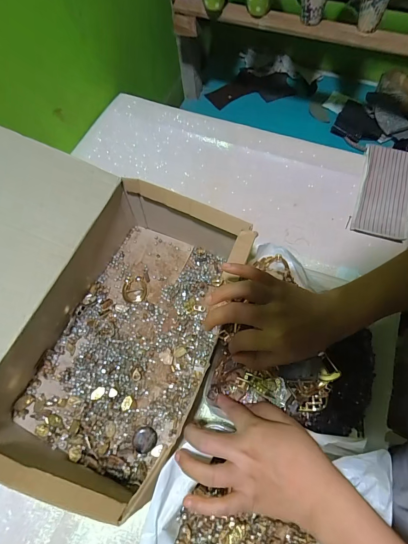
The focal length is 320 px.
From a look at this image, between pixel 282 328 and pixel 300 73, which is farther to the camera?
pixel 300 73

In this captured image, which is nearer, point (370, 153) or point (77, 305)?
point (77, 305)

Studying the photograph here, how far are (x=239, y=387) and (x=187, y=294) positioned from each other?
15.8 cm

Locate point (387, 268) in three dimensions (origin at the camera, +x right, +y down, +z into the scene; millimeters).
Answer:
(183, -4, 299)

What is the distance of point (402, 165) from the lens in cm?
51.5

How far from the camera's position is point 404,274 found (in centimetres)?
28.8

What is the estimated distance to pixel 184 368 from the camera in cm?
41.5

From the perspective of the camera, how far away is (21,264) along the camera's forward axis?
37.3cm

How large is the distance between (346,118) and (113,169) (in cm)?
55.7

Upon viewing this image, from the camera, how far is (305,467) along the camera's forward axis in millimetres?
256

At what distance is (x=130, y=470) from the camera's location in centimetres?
37.2

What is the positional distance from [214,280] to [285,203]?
19.1 cm

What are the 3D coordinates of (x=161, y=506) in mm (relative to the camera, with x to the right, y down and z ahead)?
(-38, 216, 294)

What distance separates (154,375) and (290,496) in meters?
0.225

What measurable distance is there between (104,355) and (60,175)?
0.238 m

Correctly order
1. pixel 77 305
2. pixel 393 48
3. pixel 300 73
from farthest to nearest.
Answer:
pixel 300 73 > pixel 393 48 > pixel 77 305

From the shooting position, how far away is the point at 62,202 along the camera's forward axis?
40.9cm

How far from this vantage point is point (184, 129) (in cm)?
59.6

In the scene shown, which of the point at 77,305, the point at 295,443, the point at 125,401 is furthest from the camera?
the point at 77,305

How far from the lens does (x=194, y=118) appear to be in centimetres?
60.3

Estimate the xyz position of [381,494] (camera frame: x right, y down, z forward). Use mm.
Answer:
(171, 214, 287)

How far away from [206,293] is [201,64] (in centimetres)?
65.0

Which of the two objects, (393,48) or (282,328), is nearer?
(282,328)
